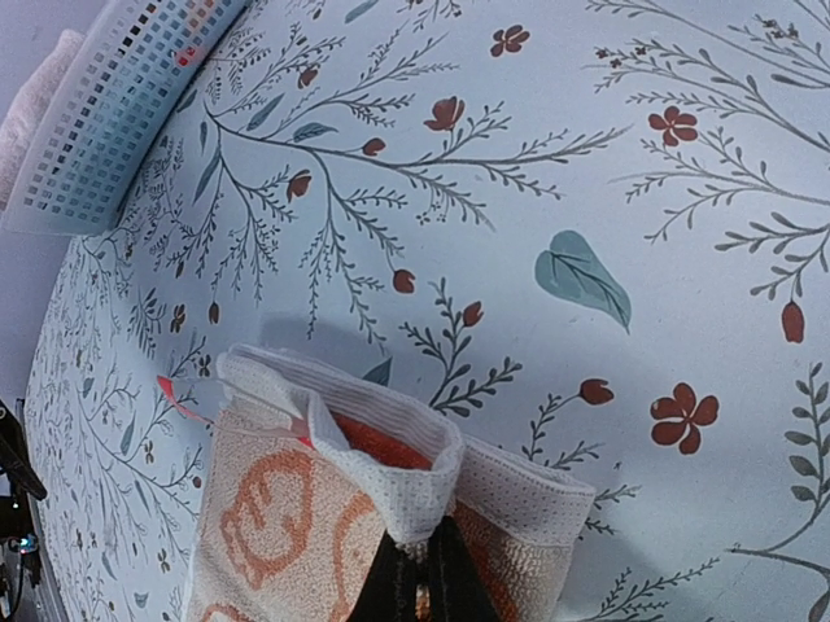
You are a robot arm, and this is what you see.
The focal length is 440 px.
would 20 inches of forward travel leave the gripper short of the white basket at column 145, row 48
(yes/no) no
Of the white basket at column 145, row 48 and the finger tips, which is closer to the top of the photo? the white basket at column 145, row 48
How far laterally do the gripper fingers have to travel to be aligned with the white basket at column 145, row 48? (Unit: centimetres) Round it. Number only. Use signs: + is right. -21
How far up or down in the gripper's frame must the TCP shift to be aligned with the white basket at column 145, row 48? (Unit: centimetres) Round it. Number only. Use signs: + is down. -16
